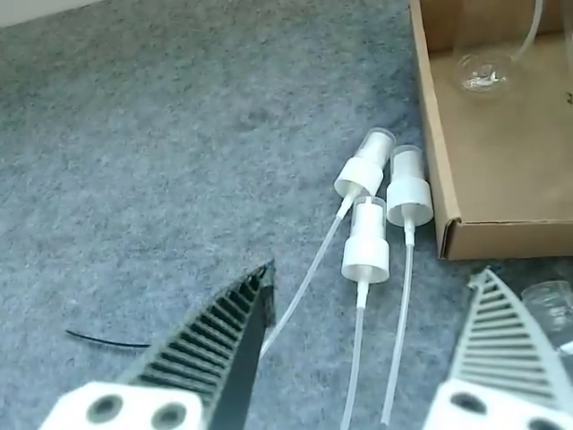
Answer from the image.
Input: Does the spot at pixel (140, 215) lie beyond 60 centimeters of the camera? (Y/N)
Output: N.
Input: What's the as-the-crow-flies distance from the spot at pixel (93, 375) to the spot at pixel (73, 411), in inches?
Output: 6.6 inches.
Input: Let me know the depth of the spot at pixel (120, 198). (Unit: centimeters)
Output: 27.7 centimeters.
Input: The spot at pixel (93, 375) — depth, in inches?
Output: 8.6 inches.
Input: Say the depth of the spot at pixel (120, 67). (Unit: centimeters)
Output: 35.1 centimeters.
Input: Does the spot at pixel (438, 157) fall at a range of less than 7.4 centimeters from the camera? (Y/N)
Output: N.
